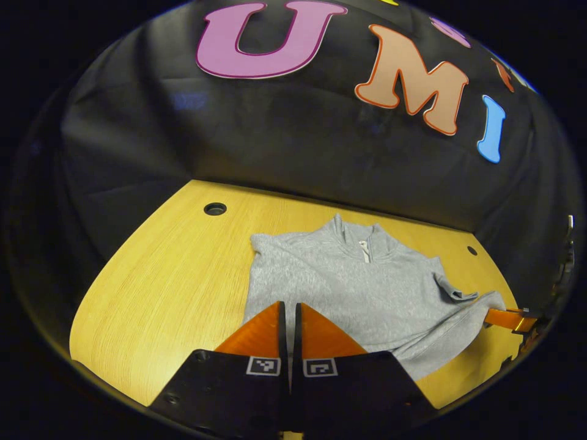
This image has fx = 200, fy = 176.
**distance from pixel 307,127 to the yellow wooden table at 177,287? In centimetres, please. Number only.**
43.0

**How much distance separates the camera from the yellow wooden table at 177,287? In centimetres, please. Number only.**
23.0

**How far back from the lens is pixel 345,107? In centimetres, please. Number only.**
34.9

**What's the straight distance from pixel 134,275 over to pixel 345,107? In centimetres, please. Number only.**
54.0

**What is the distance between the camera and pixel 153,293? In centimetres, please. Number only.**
20.8

